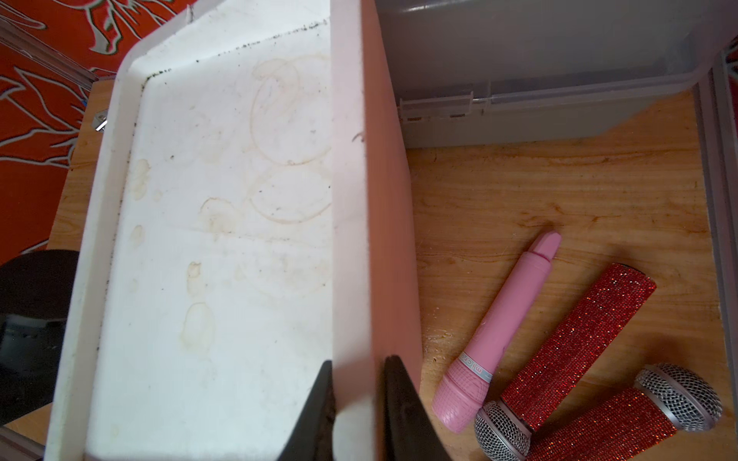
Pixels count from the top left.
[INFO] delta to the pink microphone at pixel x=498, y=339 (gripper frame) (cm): 14.7 right, 14.3 down, 14.1 forward
